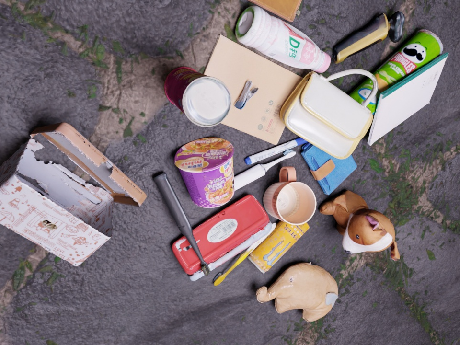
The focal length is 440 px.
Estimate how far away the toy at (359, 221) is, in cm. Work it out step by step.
Opposite edges: (347, 190), (392, 259)
Physical size across the view ≈ 18.1 cm
Apparent size = √((392 − 347)² + (259 − 190)²) = 82 px
Distance from the camera = focal length × physical size / apparent size = 440 × 18.1 / 82 = 97.1 cm
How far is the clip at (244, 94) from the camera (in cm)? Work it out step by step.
Opposite edges: (252, 81), (235, 107)
Physical size across the view ≈ 5.8 cm
Apparent size = √((252 − 235)² + (107 − 81)²) = 31 px
Distance from the camera = focal length × physical size / apparent size = 440 × 5.8 / 31 = 82.3 cm
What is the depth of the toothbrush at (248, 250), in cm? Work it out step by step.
Opposite edges: (213, 284), (275, 223)
Physical size across the view ≈ 18.9 cm
Apparent size = √((275 − 213)² + (284 − 223)²) = 87 px
Distance from the camera = focal length × physical size / apparent size = 440 × 18.9 / 87 = 95.6 cm
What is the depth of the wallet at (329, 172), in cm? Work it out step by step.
Opposite edges: (306, 143), (335, 188)
Physical size across the view ≈ 12.0 cm
Apparent size = √((335 − 306)² + (188 − 143)²) = 54 px
Distance from the camera = focal length × physical size / apparent size = 440 × 12.0 / 54 = 97.8 cm
